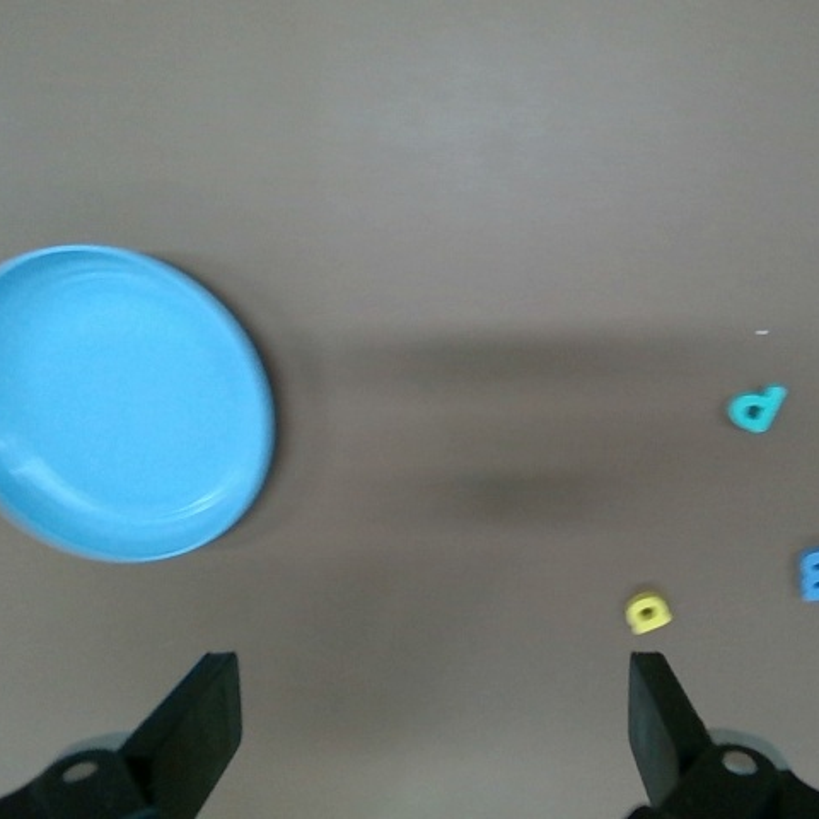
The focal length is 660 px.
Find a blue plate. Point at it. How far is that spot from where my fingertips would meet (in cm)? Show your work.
Where the fingertips would meet: pixel (436, 667), depth: about 16.4 cm
Blue plate: pixel (106, 396), depth: about 41.1 cm
Ahead = object depth - fingertip depth = 41.1 - 16.4 = 24.7 cm
Right of the fingertips: about -22.2 cm
Down from the fingertips: about -7.5 cm
Total distance = sqrt(ahead^2 + right^2 + down^2) = sqrt(24.7^2 + (-22.2)^2 + (-7.5)^2) = 34.0 cm
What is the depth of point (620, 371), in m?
0.406
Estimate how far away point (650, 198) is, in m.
0.379
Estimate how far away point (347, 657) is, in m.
0.466
